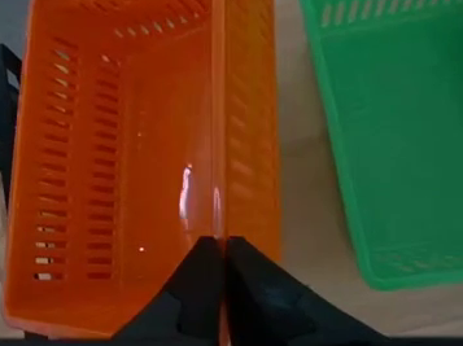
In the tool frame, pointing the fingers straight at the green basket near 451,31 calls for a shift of 22.5 cm right and 5.9 cm up.
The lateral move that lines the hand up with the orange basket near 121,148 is 5.0 cm left.
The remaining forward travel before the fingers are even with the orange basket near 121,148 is 15.1 cm.
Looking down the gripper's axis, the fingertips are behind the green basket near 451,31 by 29.9 cm.
